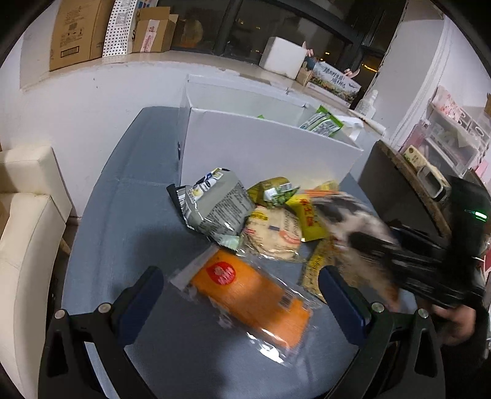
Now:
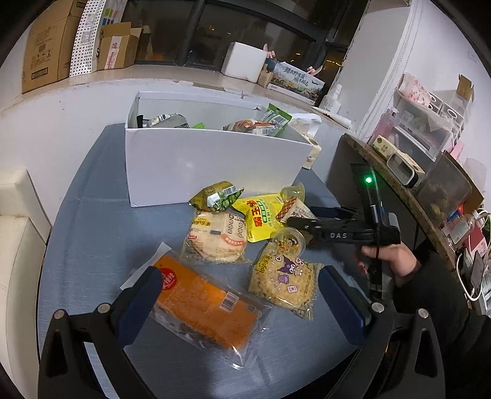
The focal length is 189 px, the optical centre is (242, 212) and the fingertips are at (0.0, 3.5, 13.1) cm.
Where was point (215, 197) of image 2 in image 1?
[272, 191]
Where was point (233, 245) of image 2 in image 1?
[291, 243]
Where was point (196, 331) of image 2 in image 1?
[252, 328]
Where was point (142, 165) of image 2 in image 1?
[201, 149]
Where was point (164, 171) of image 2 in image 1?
[224, 158]
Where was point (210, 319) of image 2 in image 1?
[266, 316]
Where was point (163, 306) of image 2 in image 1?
[221, 301]
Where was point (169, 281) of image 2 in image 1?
[227, 276]
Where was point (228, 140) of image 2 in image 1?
[288, 135]
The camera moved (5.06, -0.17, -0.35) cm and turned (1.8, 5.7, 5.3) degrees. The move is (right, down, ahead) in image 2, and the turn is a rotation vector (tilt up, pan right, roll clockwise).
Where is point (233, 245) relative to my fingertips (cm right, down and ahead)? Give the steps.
Match in image 1: (291, 243)
Lens distortion: small
Without the rotation = (291, 243) rotated by (-1.8, -5.7, -5.3) degrees = (274, 245)
Disparity in x = 274 - 233 = 41 px
Pixels from centre = 274 - 242 = 32 px
Depth = (focal length * move right - pixels from centre * move ahead) / disparity = (189 * 5.06 - 32 * (-0.35)) / 41 = (956.34 - (-11.2)) / 41 = 967.54 / 41 = 23.6 cm
Right of the camera = (x - centre x) * depth / focal length = (233 - 242) * 23.6 / 189 = -1.1 cm
Down from the camera = (y - centre y) * depth / focal length = (245 - 212) * 23.6 / 189 = 4.1 cm
From the fingertips = (right, down, depth) - fingertips = (-1.1, 4.1, 23.6) - (0.0, 3.5, 13.1) = (-1.1, 0.6, 10.5) cm
Between the fingers? no
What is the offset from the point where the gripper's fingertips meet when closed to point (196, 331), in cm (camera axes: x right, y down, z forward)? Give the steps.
Match in image 1: (252, 328)
Lens distortion: too large to triangulate
Depth: about 15.5 cm
Right of the camera: about -4.5 cm
Down from the camera: about 11.6 cm
From the fingertips = (right, down, depth) - fingertips = (-4.5, 11.6, 15.5) - (0.0, 3.5, 13.1) = (-4.5, 8.1, 2.4) cm
Between the fingers? no
